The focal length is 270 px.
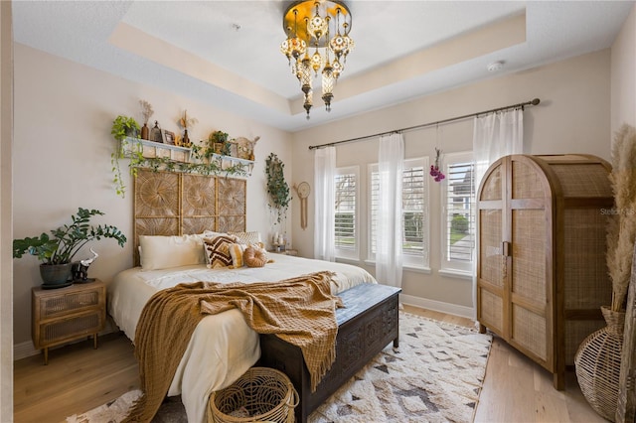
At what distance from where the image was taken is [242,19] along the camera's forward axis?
98.3 inches

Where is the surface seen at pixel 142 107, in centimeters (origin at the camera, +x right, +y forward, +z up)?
(-210, 324, 124)

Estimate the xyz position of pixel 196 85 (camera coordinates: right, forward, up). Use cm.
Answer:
(-148, 330, 153)

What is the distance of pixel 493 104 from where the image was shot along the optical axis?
313 centimetres

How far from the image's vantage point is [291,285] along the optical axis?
7.43 feet

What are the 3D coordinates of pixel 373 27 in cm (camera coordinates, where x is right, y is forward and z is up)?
(53, 259, 176)

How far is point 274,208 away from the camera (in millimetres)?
4875

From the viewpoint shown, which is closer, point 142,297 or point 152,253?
point 142,297

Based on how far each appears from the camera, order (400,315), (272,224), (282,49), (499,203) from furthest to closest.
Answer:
1. (272,224)
2. (400,315)
3. (499,203)
4. (282,49)

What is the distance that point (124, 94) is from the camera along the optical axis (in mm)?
3111

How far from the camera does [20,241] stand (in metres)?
2.20

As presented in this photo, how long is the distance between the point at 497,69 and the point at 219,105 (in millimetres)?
3502

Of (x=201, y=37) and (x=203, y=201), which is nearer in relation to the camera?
(x=201, y=37)

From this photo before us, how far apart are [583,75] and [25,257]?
5.58 m

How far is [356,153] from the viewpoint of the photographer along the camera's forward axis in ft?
14.2

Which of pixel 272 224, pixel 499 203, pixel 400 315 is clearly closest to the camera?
pixel 499 203

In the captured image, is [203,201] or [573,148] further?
[203,201]

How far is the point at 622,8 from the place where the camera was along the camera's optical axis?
2.05 metres

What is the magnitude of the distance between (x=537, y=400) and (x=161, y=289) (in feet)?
9.58

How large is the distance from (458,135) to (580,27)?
134cm

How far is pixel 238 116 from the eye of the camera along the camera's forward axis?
4.27 meters

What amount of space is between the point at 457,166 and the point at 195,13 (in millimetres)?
3251

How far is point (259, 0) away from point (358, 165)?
2.54 meters
